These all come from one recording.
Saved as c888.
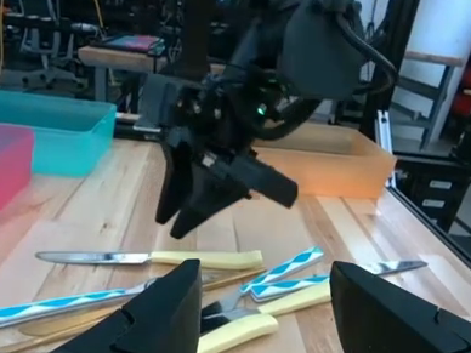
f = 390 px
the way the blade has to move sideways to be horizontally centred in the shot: right.
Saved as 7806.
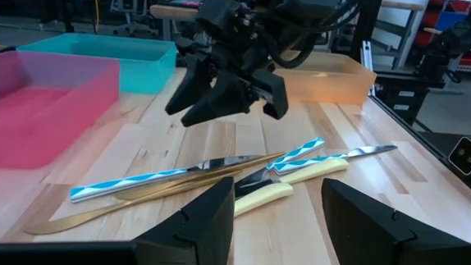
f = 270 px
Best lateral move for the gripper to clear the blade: left.
